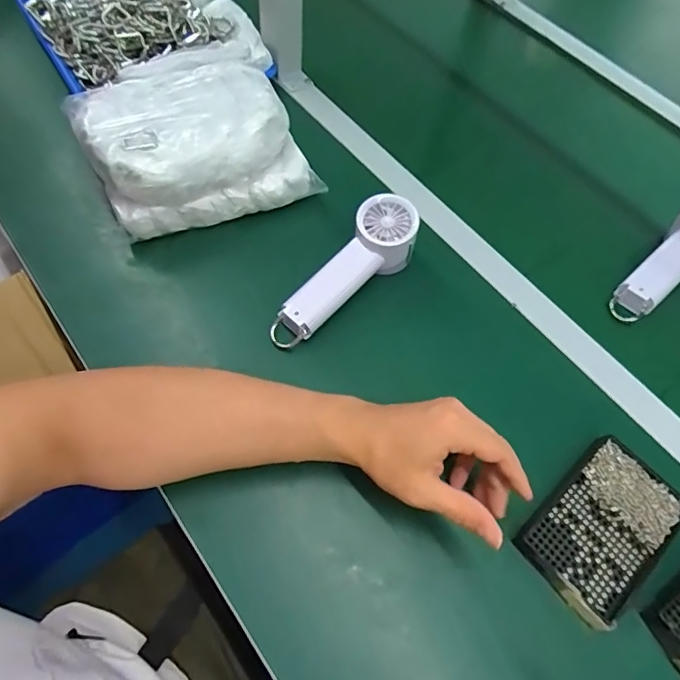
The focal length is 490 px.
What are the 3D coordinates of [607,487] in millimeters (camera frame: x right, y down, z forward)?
(237, 130, 429)

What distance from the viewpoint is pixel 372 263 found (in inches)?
19.60

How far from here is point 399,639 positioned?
0.387m

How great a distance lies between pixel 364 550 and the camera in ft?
1.315

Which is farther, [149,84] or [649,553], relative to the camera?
[149,84]

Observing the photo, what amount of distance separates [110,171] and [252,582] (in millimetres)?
397

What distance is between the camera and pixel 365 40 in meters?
1.230

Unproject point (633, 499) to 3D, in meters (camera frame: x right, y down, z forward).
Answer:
(0.258, 0.140, 0.426)

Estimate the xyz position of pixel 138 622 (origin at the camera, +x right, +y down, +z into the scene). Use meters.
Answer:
(-0.198, 0.278, 0.477)

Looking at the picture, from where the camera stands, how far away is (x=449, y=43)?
1140 millimetres

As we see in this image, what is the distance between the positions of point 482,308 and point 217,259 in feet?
0.998

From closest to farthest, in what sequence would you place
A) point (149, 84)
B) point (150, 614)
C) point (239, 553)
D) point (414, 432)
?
point (414, 432), point (239, 553), point (150, 614), point (149, 84)

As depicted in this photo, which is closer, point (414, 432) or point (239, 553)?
point (414, 432)

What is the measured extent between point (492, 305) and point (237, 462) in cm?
32.3

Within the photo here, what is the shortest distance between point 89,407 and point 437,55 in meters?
1.203

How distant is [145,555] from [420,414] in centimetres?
36.2

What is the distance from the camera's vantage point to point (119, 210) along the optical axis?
0.501m

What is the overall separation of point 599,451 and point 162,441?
1.245 feet

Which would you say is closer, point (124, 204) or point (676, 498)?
point (676, 498)

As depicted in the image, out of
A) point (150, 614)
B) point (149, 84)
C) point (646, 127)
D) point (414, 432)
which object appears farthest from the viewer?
point (646, 127)

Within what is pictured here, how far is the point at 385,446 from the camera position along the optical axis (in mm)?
361

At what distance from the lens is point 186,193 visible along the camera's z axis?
0.506 m

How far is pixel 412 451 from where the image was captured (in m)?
0.352
